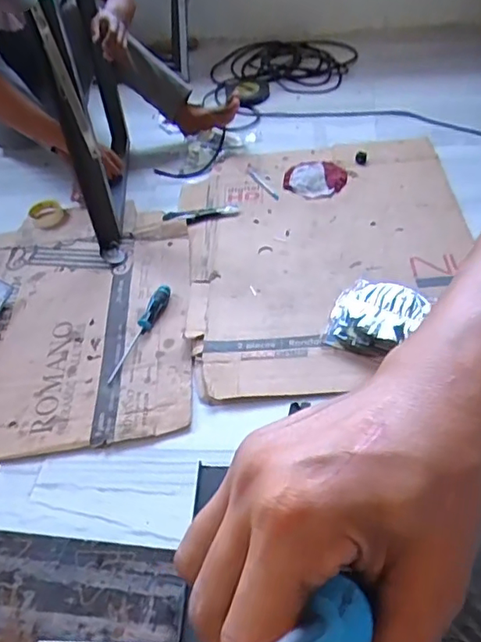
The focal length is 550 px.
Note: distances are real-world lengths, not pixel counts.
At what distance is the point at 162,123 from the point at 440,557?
1.65 m

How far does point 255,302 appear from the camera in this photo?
1.17 meters

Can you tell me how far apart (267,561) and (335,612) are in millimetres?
27

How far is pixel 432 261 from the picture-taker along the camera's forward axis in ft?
3.83

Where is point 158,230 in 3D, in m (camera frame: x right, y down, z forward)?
(-0.200, -0.221, 1.363)

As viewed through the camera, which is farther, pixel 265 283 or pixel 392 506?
pixel 265 283

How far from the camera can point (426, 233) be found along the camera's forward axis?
1.22 m

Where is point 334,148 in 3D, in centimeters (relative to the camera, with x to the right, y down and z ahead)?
(26.2, -47.9, 151.1)

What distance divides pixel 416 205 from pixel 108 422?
843 mm

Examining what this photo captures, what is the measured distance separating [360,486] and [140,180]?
1.50m

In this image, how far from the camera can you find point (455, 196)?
1312 mm

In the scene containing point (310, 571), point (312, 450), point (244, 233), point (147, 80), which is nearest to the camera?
point (310, 571)

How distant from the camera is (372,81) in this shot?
5.364 feet

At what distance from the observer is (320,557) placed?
6.27 inches

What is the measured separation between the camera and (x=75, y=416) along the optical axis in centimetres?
102.4

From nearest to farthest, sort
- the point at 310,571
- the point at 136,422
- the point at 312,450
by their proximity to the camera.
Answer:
1. the point at 310,571
2. the point at 312,450
3. the point at 136,422

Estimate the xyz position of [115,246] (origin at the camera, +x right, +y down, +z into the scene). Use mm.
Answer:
(-294, -177, 1328)

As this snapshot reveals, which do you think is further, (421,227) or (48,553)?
(421,227)

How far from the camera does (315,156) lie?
147.4 centimetres

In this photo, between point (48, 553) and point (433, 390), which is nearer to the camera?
point (433, 390)

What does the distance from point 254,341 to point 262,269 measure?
0.21 m

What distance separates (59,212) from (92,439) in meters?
0.72

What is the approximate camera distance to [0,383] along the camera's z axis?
110.8cm
